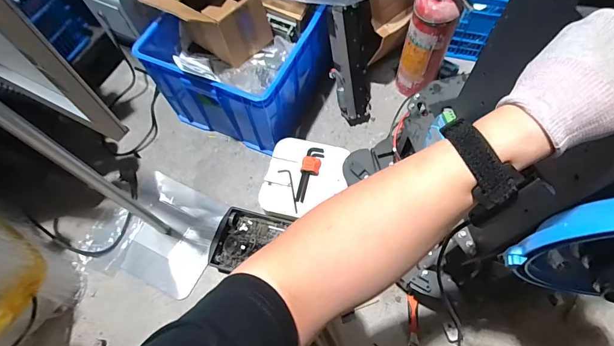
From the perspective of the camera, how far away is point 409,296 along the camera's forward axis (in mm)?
922

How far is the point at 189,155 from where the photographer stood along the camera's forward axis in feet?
3.914

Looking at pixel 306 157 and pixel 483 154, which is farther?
pixel 306 157

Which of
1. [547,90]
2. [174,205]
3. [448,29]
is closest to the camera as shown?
[547,90]

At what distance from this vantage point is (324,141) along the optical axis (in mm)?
1170

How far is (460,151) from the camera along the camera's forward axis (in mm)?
248

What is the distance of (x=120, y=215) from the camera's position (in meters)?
1.064

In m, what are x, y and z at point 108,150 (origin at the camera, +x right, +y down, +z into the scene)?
(-0.676, -0.074, 1.244)

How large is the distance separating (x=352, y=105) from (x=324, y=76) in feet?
0.584

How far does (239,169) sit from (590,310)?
1.097 metres

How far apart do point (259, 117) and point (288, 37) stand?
0.883 feet

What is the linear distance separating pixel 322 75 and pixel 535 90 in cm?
102.8

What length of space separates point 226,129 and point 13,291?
65.7 cm

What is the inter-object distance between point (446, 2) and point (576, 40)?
0.793 metres

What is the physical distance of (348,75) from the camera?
1.085 meters

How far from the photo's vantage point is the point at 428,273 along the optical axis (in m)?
0.796

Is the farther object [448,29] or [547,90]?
[448,29]

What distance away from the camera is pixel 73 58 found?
1.149 metres

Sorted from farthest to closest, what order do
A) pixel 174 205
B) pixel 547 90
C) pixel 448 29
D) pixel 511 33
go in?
pixel 174 205 → pixel 448 29 → pixel 511 33 → pixel 547 90

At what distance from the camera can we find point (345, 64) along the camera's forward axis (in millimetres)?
1068

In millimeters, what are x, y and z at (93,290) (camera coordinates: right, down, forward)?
(-588, 327, 996)

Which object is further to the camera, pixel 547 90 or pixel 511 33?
pixel 511 33

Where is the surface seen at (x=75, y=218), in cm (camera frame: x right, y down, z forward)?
(-68.8, 13.8, 108.8)
